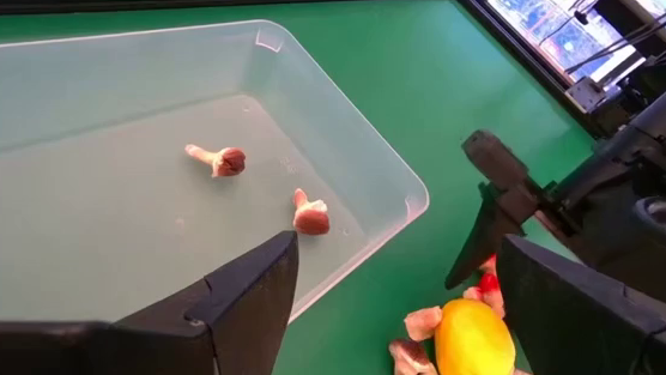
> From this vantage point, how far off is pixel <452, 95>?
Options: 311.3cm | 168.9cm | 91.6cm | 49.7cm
49.7cm
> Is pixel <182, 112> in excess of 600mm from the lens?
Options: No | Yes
No
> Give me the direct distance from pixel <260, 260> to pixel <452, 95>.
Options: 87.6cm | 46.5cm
46.5cm
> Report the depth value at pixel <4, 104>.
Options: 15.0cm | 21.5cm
21.5cm
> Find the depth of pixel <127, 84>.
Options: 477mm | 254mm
254mm
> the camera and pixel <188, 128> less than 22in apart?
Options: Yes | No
Yes
